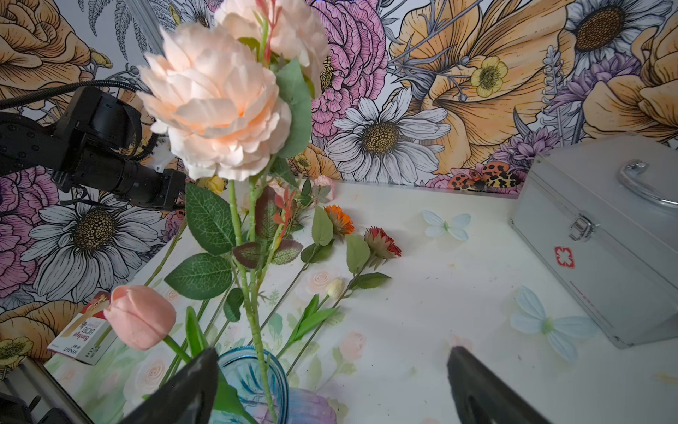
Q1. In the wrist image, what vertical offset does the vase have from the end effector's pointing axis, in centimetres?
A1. 13.2 centimetres down

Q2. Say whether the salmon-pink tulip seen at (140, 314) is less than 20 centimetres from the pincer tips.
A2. yes

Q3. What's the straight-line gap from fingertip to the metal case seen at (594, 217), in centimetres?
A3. 44.2 centimetres

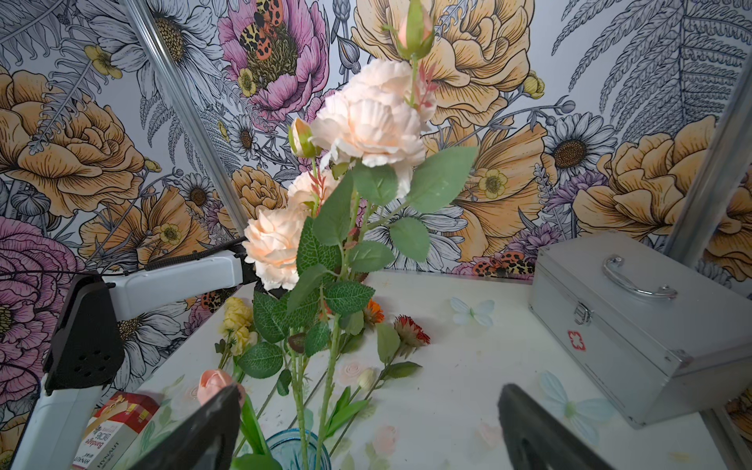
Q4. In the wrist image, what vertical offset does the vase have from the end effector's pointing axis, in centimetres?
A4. 21.5 centimetres down

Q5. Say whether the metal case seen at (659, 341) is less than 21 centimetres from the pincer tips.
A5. no

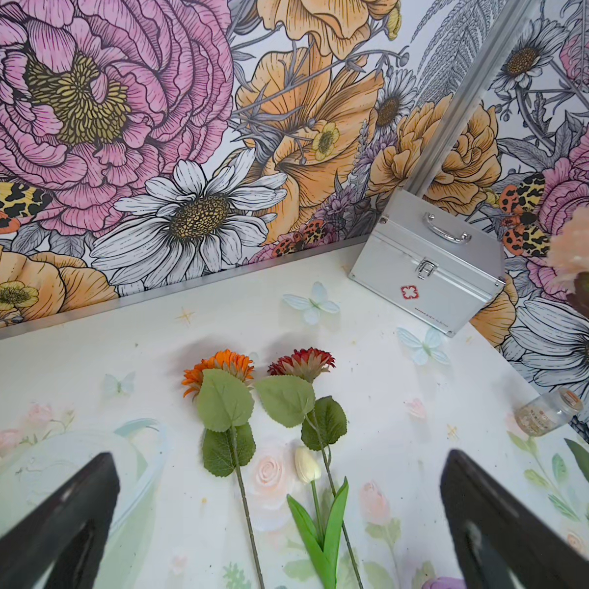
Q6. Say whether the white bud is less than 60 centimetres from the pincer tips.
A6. yes

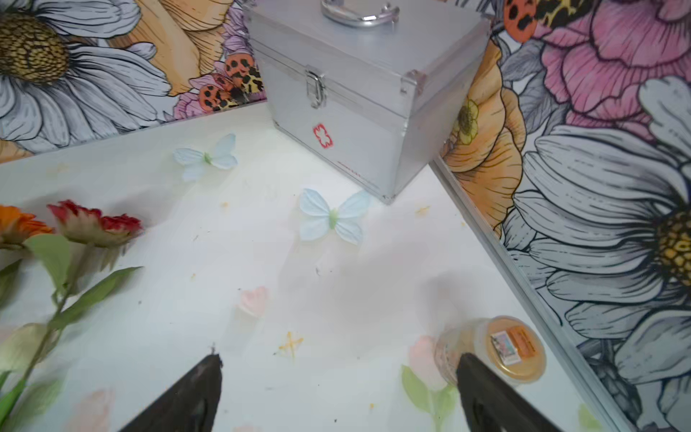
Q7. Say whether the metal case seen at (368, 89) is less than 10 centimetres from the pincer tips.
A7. no

